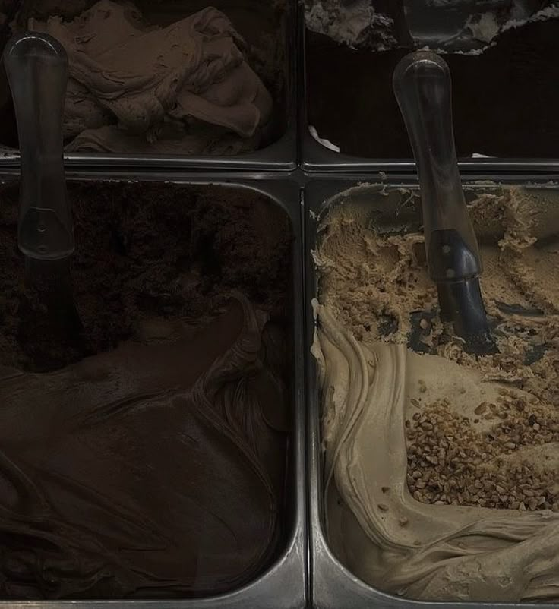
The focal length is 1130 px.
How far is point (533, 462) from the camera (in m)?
0.599
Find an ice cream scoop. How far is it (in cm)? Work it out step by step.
Pixel: (443, 197)
Edges: (416, 53), (473, 351)
Size in the image = √((473 - 416)² + (351 - 53)²) = 303 px
True size ≈ 16.5 cm
Distance = focal length · true size / size in the image = 1130 · 16.5 / 303 = 61.5 cm
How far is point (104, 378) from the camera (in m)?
0.630
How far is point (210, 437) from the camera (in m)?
0.609
